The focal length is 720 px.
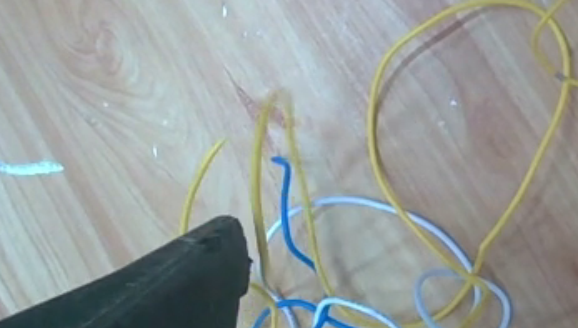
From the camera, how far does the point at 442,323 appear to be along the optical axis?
220 mm

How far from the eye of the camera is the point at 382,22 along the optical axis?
219mm

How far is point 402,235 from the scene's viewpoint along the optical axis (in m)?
0.223

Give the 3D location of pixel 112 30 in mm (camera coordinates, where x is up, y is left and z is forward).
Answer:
(46, 58, 264)

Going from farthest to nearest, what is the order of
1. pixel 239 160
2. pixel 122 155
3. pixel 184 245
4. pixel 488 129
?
1. pixel 122 155
2. pixel 239 160
3. pixel 488 129
4. pixel 184 245

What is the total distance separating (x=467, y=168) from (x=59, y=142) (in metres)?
0.150

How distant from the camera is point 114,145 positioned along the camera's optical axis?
0.268 metres

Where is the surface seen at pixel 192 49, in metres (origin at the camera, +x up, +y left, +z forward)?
(0.038, 0.030, 0.250)

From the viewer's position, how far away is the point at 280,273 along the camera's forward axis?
0.243 m

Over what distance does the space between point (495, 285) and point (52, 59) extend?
17.5 centimetres

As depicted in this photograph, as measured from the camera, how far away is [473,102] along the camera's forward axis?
208 millimetres

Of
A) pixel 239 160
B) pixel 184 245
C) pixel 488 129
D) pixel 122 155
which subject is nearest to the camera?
pixel 184 245

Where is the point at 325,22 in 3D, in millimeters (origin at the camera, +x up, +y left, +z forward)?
(45, -12, 227)

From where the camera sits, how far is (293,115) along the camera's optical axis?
0.772 ft

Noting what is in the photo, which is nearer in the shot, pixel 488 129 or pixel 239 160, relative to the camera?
pixel 488 129

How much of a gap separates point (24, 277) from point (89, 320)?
0.206m

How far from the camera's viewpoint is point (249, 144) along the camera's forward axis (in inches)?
9.61

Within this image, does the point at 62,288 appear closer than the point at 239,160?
No

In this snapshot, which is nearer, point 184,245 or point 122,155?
point 184,245

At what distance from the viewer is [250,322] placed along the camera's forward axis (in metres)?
0.250

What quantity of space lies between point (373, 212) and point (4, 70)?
5.87 inches

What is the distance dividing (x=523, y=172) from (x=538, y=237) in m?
0.020
